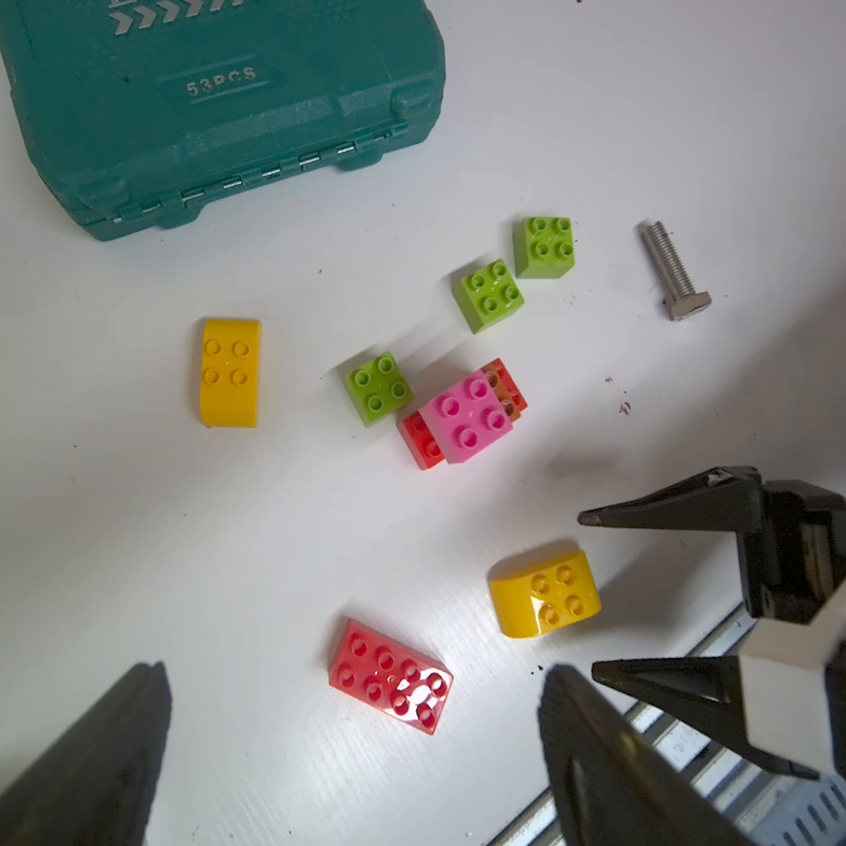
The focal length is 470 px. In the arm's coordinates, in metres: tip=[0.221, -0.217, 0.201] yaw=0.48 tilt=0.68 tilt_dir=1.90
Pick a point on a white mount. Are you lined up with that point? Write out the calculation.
White mount: pixel (785, 677)
Where the gripper would land if it went straight down: (317, 582)
Error right in the picture ~ 0.152 m
Error up in the picture ~ -0.017 m
Picture right, in the arm's axes = (cos(yaw), sin(yaw)) = (cos(0.48), sin(0.48)) = (0.887, 0.462)
Picture up, in the arm's axes = (-sin(yaw), cos(yaw)) = (-0.462, 0.887)
Move = error right * picture right + error up * picture up = 0.152 * (0.887, 0.462) + (-0.017) * (-0.462, 0.887) = (0.143, 0.055) m
New position = tip + move = (0.221, -0.217) + (0.143, 0.055) = (0.364, -0.162) m
Length of the move = sqrt(0.143**2 + 0.055**2) = 0.153 m
Lined up (within 0.02 m)? 0.153 >= 0.02, so no
